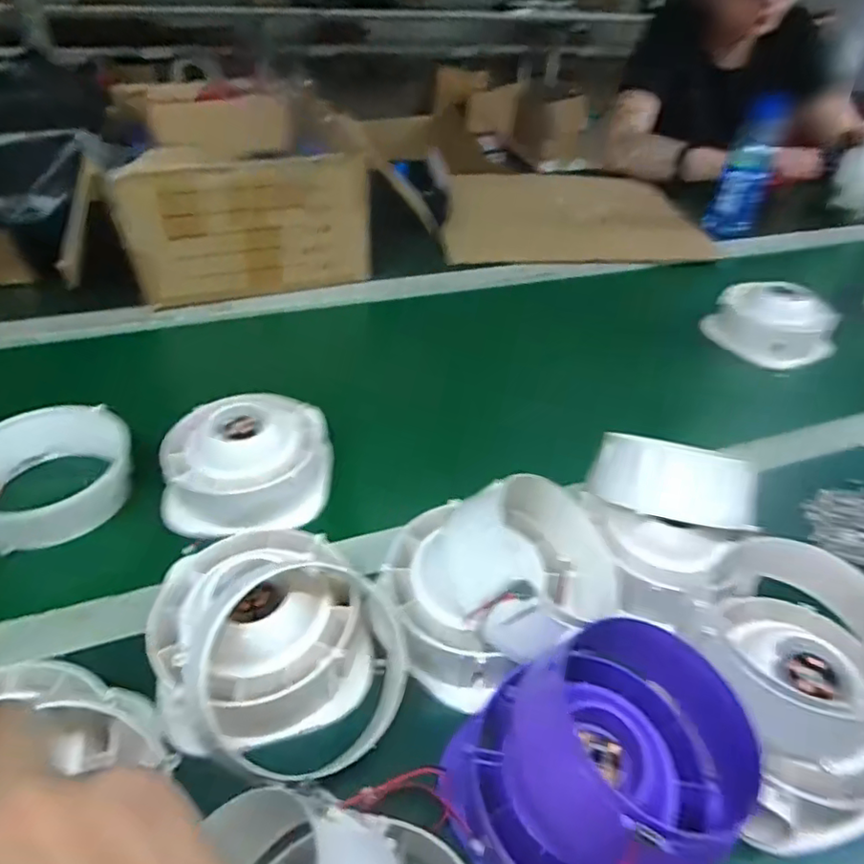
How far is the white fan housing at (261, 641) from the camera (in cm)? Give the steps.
Endpoints: (146, 652), (407, 652)
Actual size ≈ 17.3 cm
Size in pixels = 407 − 146 = 261 px
Focal length ≈ 590 px
Distance = focal length × actual size ÷ size in pixels = 590 × 17.3 ÷ 261 = 39.1 cm
